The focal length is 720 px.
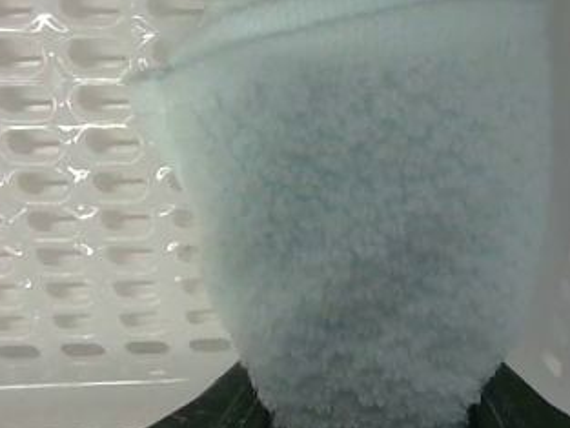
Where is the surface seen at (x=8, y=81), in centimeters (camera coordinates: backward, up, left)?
(-15.1, 2.6, 5.4)

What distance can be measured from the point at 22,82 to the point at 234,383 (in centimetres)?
7.8

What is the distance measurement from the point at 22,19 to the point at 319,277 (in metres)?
0.08

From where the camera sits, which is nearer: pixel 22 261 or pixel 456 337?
pixel 456 337

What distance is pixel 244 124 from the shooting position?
0.354ft

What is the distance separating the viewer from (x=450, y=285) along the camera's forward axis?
0.342 ft

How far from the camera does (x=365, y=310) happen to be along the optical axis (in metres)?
0.10

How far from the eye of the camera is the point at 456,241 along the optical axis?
0.10 m

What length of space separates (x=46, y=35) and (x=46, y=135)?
2.2cm

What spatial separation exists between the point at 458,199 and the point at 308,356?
0.03 metres

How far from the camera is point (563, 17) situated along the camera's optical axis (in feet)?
0.48

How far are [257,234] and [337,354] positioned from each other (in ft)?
0.07

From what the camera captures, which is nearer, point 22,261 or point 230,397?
point 230,397

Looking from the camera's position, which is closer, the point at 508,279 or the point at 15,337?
the point at 508,279

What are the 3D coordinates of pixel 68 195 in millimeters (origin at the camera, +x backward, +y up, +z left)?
(-166, 4, 47)

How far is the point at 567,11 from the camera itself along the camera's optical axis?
0.14 m

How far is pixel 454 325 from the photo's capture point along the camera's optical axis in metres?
0.10

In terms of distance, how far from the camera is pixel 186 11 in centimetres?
14.5

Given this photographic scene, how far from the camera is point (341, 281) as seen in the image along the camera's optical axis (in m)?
0.10

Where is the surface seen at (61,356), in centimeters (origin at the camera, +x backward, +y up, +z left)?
(-19.6, -3.8, 5.9)

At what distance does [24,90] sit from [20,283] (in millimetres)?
51
